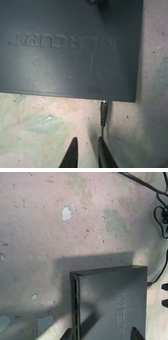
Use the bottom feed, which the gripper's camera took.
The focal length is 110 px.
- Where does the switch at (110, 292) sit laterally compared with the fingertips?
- 1.0cm right
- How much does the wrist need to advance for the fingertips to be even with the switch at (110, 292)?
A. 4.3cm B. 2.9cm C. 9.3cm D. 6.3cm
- B.
